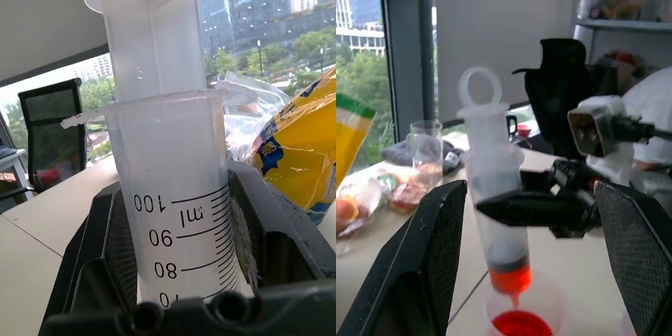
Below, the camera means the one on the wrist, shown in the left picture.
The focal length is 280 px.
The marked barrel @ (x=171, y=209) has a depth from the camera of 8 cm.
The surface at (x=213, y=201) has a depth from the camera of 8 cm.
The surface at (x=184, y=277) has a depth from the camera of 9 cm.
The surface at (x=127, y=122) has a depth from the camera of 8 cm.
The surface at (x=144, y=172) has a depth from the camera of 8 cm.
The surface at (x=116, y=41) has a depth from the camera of 8 cm.
